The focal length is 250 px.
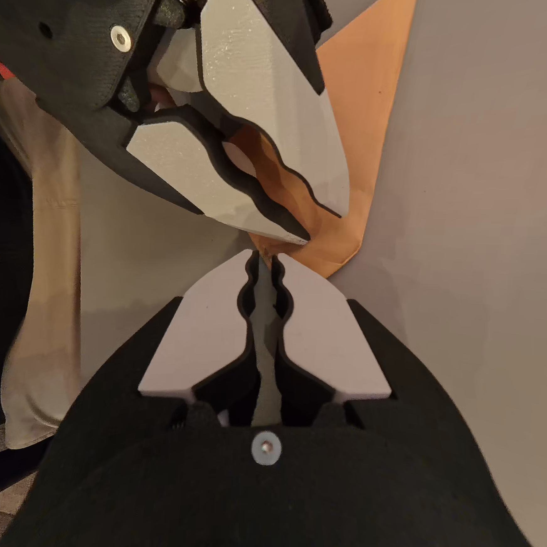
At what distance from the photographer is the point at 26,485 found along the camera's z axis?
1147 millimetres

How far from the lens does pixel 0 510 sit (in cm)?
119.9

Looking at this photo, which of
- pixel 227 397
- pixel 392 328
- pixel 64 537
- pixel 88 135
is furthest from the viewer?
pixel 392 328

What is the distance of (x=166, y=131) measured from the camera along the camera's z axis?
9.5 centimetres

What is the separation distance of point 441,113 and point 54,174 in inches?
13.06

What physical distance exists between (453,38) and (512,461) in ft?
0.638

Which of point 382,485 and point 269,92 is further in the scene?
point 269,92

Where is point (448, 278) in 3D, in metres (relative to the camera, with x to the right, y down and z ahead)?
(0.080, 0.002, 0.118)

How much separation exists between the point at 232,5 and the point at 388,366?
0.111 meters

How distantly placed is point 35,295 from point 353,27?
33.7 centimetres

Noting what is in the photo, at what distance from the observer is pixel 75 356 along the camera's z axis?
0.754ft

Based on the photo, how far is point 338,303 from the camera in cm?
9.3

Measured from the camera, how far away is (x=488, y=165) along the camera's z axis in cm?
11.9

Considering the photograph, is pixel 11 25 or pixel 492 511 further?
pixel 11 25

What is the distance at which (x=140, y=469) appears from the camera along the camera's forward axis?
0.148 feet

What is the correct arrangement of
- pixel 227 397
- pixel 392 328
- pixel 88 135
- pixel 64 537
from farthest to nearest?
pixel 392 328 → pixel 88 135 → pixel 227 397 → pixel 64 537

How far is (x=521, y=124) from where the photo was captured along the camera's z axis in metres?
0.116

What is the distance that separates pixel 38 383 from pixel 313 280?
30.4 centimetres

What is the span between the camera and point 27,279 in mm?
241

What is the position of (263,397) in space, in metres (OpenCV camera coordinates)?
(-0.006, 0.069, 0.139)

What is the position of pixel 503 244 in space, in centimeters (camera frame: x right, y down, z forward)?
(10.0, -1.2, 11.3)

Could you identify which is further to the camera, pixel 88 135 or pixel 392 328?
pixel 392 328

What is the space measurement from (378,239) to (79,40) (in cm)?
13.7
